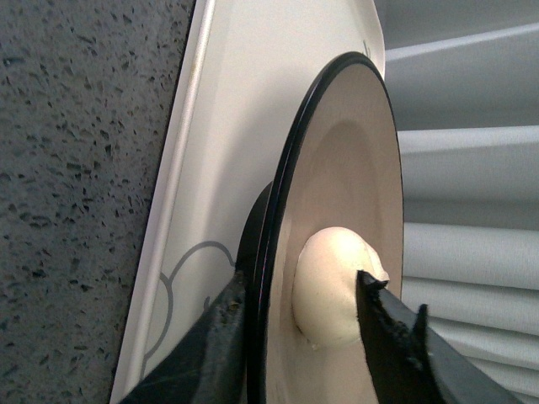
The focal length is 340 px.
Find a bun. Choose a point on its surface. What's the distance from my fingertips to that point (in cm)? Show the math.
Where the fingertips would meet: pixel (296, 281), depth ≈ 10.0 cm
Bun: pixel (324, 295), depth ≈ 14.4 cm
Ahead = object depth - fingertip depth = 14.4 - 10.0 = 4.4 cm
Right of the fingertips ≈ 1.6 cm
Down from the fingertips ≈ 1.6 cm
Straight-line distance = sqrt(ahead^2 + right^2 + down^2) = sqrt(4.4^2 + 1.6^2 + 1.6^2) = 4.9 cm
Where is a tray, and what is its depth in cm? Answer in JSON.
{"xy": [253, 101], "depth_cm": 16.7}
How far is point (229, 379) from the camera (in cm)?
6.9
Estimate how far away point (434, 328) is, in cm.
33.8
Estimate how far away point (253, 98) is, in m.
0.168
